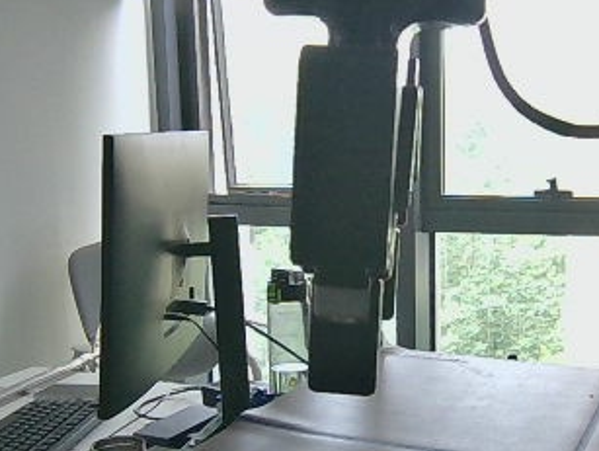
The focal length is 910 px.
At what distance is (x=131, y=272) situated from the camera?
41.84 inches

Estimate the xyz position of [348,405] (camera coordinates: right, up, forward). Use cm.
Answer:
(6.2, -22.8, 114.3)

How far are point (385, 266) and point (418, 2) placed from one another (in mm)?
77

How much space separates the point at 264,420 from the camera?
110.3 cm

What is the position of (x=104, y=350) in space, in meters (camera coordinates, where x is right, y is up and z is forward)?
(-0.213, -0.138, 1.008)

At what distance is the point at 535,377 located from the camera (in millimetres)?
1244

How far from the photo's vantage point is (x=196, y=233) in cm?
133.4

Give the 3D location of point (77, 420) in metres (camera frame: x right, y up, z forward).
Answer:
(-0.334, -0.295, 1.382)

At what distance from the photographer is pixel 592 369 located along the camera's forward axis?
1267mm

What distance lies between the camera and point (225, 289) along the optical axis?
1.23 m

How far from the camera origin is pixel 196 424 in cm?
131.8

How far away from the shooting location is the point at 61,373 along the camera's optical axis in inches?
66.60

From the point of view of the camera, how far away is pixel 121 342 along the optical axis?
40.68 inches

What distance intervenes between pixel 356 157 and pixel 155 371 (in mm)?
941
